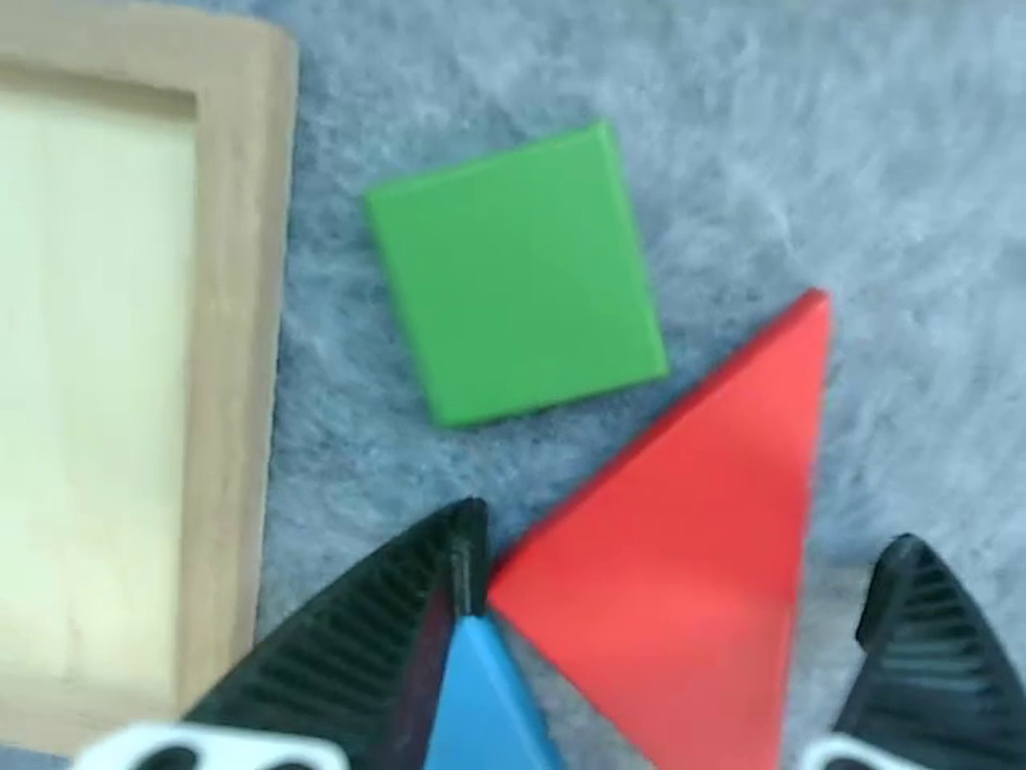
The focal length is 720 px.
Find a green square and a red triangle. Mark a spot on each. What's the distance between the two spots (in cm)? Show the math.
Green square: pixel (510, 255), depth ~ 9.8 cm
Red triangle: pixel (653, 586), depth ~ 11.0 cm
Difference across the image ~ 5.3 cm
Depth difference = 11.0 - 9.8 = 1.2 cm
Distance = sqrt(difference across the image**2 + depth difference**2) = sqrt(5.3**2 + 1.2**2) = 5.4 cm
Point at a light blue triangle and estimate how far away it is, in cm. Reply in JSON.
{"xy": [489, 725], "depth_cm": 11.8}
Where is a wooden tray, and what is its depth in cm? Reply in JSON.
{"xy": [148, 116], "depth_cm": 10.1}
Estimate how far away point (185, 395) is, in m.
0.11
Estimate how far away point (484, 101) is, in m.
0.10
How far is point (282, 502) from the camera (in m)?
0.12
